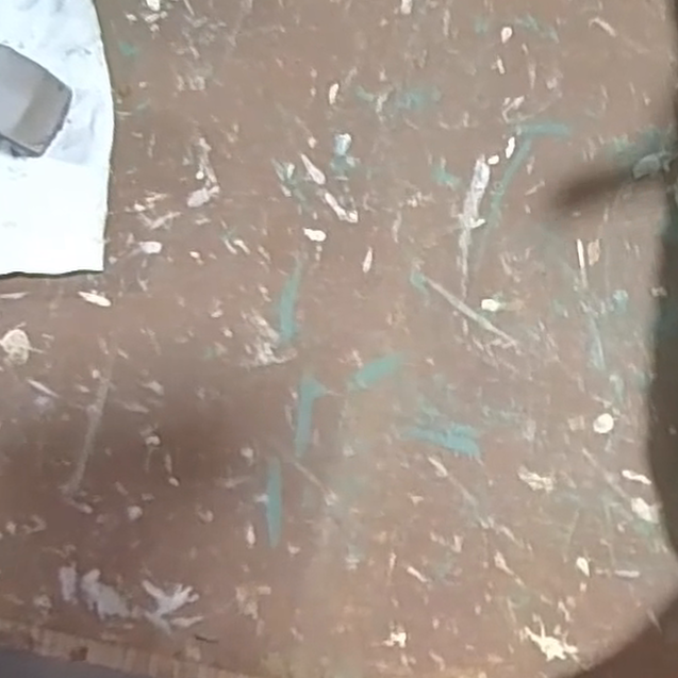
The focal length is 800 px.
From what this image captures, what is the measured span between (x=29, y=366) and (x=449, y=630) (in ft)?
0.694

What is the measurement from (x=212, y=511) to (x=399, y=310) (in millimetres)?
116

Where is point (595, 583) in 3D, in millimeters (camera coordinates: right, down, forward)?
(107, 102, 332)

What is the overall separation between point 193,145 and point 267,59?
0.174ft

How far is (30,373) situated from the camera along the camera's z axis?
0.363m

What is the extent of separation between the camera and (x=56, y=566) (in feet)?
1.170

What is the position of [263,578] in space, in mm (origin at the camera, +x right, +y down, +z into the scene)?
(-30, 99, 347)

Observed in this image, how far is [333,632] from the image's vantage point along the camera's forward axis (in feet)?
1.125

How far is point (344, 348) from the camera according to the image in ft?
1.148

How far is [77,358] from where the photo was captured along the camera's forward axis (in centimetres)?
36.3

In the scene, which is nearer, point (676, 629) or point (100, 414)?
point (676, 629)

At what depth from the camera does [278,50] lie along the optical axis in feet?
1.198

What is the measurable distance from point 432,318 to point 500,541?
98 mm

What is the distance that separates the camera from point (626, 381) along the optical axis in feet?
1.103

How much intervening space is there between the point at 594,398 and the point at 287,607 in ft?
0.512

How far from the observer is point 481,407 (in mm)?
342

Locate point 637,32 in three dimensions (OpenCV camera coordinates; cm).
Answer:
(13.7, -14.1, 34.7)

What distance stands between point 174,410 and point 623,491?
195 mm

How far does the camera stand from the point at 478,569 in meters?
0.337
